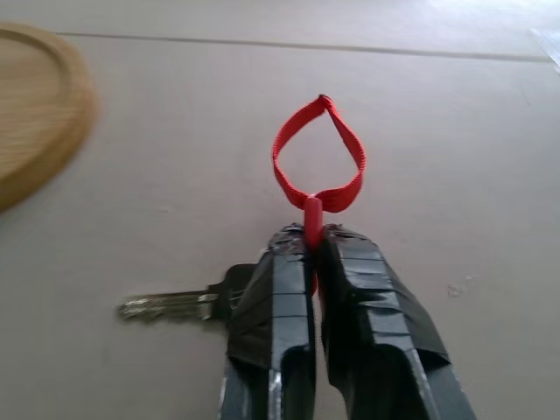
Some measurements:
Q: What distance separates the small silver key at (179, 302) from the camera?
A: 0.121 metres
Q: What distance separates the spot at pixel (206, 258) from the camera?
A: 0.131 metres
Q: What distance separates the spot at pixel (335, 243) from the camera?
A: 0.078 metres
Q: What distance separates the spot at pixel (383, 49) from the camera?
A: 0.233 metres
